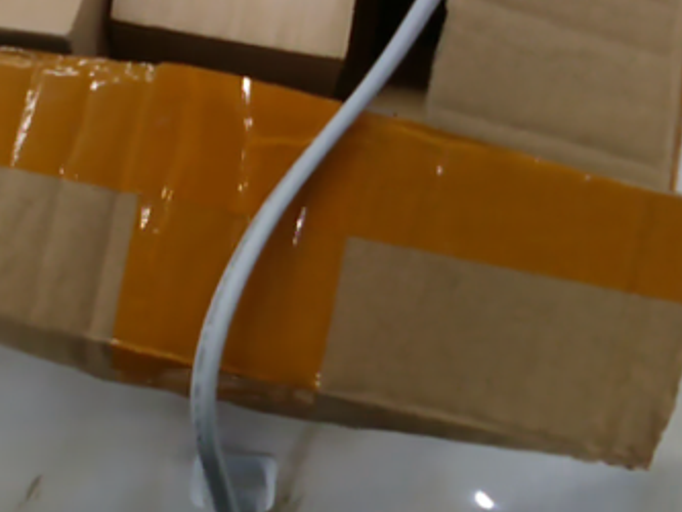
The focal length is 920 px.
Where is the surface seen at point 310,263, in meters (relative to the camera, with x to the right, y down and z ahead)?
(-0.006, 0.001, 0.194)

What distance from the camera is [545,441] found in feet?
0.65

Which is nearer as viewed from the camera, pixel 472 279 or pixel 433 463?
pixel 472 279

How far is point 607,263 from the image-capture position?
195 millimetres

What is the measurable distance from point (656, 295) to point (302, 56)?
3.93 inches

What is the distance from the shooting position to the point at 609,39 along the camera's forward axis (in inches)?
8.56

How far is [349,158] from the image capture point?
0.19m

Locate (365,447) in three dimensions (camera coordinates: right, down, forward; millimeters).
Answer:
(9, 68, 331)

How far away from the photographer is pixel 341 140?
0.636 feet

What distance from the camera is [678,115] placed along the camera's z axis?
0.22m

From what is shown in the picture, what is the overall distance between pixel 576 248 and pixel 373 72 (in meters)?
0.05

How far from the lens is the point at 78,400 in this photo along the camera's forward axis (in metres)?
0.32

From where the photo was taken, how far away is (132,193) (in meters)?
0.20

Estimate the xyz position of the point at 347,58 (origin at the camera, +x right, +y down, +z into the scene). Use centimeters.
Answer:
(0.1, -5.1, 24.1)

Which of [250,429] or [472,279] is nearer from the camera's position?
[472,279]

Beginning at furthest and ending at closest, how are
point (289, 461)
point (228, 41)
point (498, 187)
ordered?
1. point (289, 461)
2. point (228, 41)
3. point (498, 187)

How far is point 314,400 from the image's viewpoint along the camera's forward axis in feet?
0.66

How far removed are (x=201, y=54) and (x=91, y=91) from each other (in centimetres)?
4.3

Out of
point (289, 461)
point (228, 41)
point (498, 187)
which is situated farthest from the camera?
point (289, 461)

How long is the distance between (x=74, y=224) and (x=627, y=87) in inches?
4.93

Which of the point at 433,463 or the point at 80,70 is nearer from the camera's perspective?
the point at 80,70

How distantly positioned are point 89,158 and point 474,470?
7.73 inches

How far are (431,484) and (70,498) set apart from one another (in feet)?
0.42
